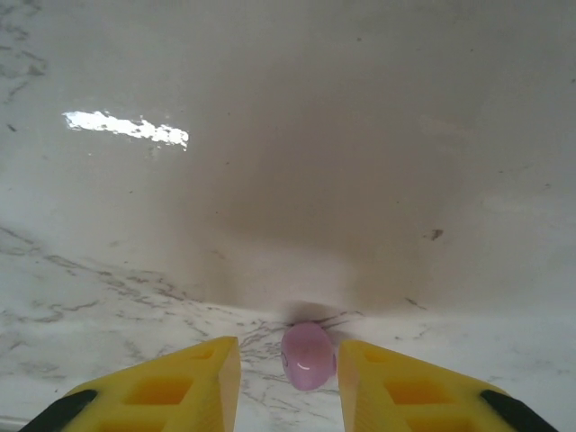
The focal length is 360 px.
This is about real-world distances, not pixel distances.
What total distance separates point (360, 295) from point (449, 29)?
0.066 m

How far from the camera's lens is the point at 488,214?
81mm

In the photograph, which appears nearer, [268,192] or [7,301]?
[268,192]

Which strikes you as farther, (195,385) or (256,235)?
(256,235)

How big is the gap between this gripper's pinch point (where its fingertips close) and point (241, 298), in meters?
0.020

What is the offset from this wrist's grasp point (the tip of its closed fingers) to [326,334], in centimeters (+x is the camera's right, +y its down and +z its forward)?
(1.1, -0.2, 1.0)

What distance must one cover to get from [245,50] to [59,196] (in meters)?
0.056

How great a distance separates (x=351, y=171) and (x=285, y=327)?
0.054m

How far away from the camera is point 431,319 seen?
0.103 metres

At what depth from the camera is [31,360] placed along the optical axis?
12.2cm

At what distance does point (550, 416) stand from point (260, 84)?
0.515 feet

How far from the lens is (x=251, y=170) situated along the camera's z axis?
7.7 cm

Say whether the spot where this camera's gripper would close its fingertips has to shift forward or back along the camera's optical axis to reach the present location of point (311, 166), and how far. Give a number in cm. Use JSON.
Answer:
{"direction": "back", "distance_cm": 1.7}

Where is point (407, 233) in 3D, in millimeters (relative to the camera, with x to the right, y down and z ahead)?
(29, 4, 85)

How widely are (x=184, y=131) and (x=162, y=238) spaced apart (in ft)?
0.097

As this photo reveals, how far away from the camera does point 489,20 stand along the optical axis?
2.32 inches

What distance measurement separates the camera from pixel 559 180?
75 millimetres

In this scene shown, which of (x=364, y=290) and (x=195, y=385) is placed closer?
(x=195, y=385)

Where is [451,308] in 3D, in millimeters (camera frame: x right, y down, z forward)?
(46, 25, 100)

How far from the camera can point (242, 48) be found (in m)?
0.063

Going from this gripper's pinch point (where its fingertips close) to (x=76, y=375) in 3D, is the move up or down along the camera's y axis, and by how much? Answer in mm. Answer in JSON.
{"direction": "down", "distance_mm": 21}

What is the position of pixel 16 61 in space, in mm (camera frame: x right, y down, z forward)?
(-51, -29, 66)

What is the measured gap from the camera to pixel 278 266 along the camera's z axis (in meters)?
0.093

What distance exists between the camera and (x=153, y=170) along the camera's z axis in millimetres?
78
